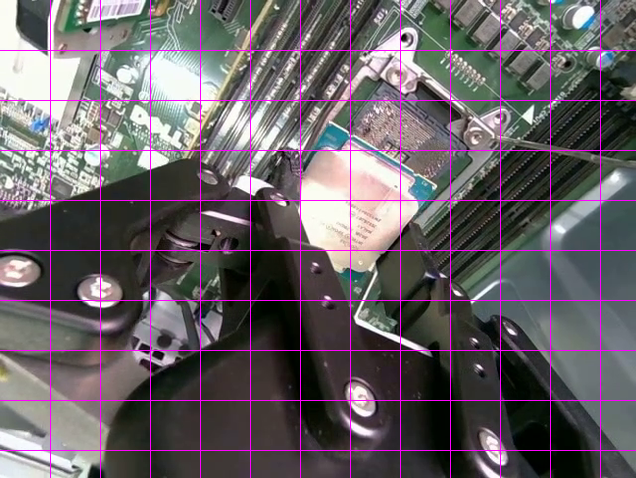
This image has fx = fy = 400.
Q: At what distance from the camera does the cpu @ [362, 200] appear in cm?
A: 13.9
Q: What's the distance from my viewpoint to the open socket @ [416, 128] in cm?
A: 18.1
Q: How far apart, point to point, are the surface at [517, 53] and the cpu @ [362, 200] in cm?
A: 9.3
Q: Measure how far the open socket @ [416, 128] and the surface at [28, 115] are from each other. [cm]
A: 18.7
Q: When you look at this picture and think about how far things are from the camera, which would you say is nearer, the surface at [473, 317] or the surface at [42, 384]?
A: surface at [42, 384]
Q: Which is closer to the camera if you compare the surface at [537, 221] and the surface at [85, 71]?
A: surface at [85, 71]
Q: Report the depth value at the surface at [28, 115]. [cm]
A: 19.0
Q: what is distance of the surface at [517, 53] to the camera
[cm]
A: 16.0
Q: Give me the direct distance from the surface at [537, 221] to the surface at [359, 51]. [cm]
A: 12.6
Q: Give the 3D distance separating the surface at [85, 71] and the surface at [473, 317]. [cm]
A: 18.6
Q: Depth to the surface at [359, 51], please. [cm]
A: 16.6
